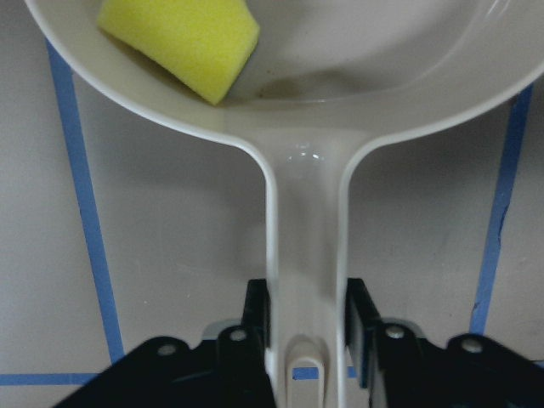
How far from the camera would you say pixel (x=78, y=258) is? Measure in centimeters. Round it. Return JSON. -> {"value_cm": 24}
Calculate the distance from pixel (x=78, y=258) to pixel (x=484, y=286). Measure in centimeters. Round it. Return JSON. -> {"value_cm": 25}
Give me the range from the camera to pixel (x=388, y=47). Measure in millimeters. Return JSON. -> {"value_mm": 191}
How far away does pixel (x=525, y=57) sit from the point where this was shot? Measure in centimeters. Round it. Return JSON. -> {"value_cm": 15}
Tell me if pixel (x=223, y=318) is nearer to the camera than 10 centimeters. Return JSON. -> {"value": false}
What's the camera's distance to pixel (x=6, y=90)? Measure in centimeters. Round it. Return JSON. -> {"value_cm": 20}
